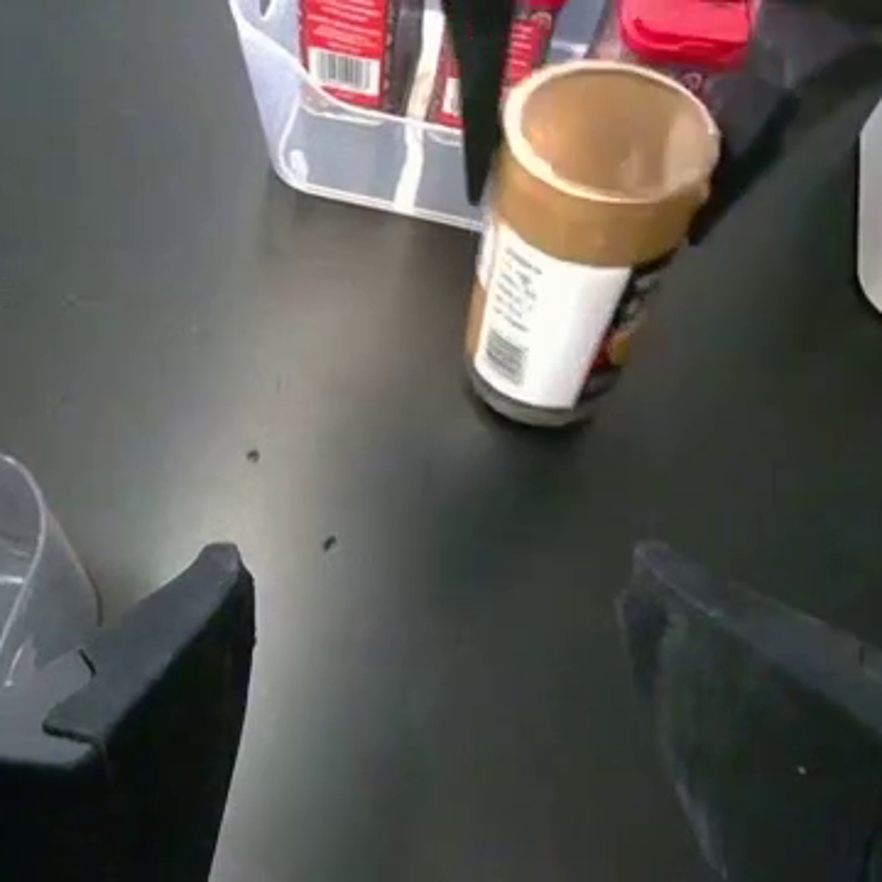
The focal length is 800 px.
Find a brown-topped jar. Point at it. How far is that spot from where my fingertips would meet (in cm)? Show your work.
Where the fingertips would meet: pixel (436, 587), depth ≈ 11.0 cm
Brown-topped jar: pixel (576, 241), depth ≈ 20.9 cm
Ahead = object depth - fingertip depth = 20.9 - 11.0 = 9.9 cm
Right of the fingertips ≈ 4.6 cm
Down from the fingertips ≈ -7.4 cm
Straight-line distance = √(ahead² + right² + down²) = √(9.9² + 4.6² + (-7.4)²) = 13.2 cm
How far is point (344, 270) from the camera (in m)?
0.331
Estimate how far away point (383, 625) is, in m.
0.275
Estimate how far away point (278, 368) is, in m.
0.312
